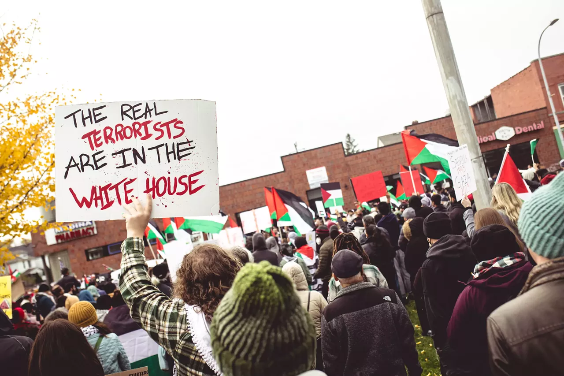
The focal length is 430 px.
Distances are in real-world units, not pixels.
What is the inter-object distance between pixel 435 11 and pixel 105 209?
18.0ft

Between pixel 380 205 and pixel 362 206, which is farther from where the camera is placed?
pixel 362 206

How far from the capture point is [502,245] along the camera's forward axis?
8.90ft

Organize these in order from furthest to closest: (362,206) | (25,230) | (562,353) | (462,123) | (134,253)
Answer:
(362,206) → (25,230) → (462,123) → (134,253) → (562,353)

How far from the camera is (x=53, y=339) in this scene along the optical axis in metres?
2.86

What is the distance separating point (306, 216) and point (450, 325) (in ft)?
26.9

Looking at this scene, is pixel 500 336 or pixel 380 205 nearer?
pixel 500 336

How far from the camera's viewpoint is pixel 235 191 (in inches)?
1467

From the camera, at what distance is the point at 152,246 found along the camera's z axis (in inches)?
1483

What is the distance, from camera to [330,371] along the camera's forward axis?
10.7ft

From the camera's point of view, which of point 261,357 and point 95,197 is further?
point 95,197

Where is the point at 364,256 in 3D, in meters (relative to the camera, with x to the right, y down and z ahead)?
(0.97, 0.80, 5.08)

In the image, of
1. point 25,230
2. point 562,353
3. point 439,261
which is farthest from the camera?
point 25,230

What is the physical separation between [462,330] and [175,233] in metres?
11.9

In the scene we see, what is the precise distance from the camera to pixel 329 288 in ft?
15.1

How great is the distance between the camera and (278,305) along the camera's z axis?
123 cm

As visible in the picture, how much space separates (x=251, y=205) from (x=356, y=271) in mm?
34039

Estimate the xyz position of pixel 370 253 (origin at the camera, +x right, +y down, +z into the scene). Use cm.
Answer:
(149, 109, 727)

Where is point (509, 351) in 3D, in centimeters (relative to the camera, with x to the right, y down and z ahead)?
(81, 59, 155)

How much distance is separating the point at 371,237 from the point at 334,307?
167 inches

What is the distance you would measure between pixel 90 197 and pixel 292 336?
6.17 ft

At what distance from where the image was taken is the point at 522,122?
36812 mm

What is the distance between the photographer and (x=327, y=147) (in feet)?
121
